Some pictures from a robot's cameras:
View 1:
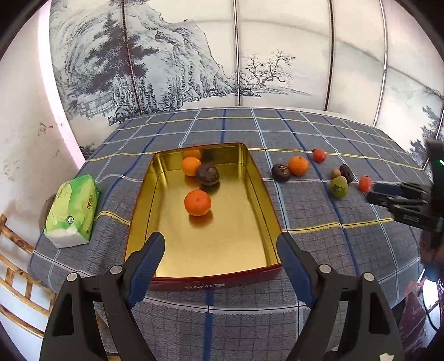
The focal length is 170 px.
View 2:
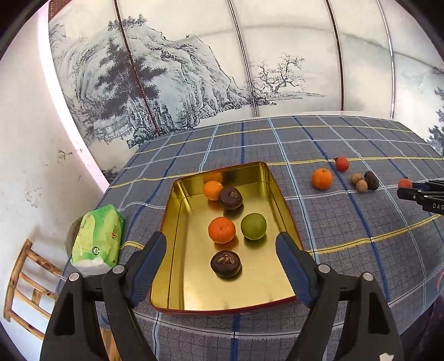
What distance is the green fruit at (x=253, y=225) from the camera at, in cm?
The green fruit at (x=253, y=225) has a depth from the camera of 22.4 centimeters.
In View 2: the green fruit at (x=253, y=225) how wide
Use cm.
The real width of the green fruit at (x=253, y=225) is roughly 3.6 centimeters.
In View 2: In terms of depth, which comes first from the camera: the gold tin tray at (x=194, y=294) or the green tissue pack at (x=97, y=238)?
Between the gold tin tray at (x=194, y=294) and the green tissue pack at (x=97, y=238), the one more in the foreground is the gold tin tray.
